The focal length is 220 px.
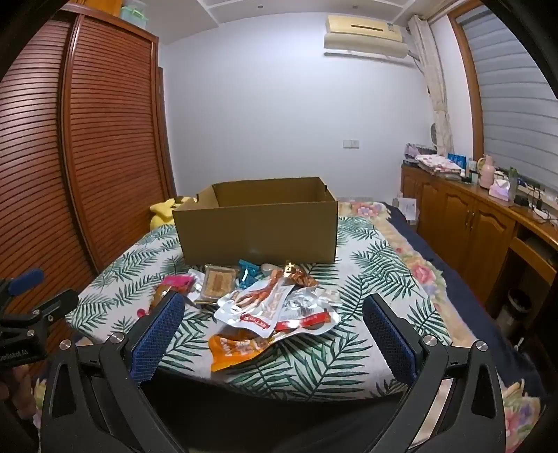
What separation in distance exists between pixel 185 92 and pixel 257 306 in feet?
7.88

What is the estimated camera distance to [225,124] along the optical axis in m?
1.96

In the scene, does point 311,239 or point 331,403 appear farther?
point 311,239

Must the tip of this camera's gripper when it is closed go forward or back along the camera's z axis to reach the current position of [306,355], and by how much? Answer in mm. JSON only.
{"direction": "forward", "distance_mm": 92}

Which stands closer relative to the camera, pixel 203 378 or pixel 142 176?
pixel 203 378

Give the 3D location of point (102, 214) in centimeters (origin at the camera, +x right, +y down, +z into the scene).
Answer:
(-77.0, -7.8, 73.9)

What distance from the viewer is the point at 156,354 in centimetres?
7.1

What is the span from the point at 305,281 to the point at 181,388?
24.7 centimetres

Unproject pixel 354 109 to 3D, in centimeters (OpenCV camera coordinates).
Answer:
(80.3, -121.1, 177.6)

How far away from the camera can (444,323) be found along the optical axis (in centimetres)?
21.4

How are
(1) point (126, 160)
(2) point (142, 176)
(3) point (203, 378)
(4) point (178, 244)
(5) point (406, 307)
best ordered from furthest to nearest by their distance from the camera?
(2) point (142, 176)
(1) point (126, 160)
(4) point (178, 244)
(5) point (406, 307)
(3) point (203, 378)

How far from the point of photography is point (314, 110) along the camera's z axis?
1835 mm

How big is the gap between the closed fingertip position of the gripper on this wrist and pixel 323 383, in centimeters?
15.0

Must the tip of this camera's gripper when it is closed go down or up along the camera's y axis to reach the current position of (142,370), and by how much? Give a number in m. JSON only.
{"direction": "down", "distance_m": 0.017}

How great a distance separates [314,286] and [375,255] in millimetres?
183

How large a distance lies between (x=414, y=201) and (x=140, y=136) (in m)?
2.26

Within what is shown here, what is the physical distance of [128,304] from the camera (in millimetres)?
307

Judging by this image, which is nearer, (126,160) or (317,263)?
(317,263)

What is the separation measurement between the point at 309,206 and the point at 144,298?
0.34 m

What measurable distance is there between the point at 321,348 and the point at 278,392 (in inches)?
2.94

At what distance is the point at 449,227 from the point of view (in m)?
1.21

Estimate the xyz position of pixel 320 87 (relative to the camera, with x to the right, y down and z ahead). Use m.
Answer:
(0.457, -1.399, 1.725)

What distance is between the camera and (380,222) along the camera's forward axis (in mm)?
1185

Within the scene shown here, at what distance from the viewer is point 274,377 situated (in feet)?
0.65

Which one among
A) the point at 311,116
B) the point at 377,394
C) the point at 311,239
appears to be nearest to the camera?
the point at 377,394

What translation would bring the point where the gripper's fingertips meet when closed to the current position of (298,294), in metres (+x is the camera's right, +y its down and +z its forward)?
(0.033, 0.049, 0.155)

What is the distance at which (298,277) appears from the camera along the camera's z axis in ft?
1.10
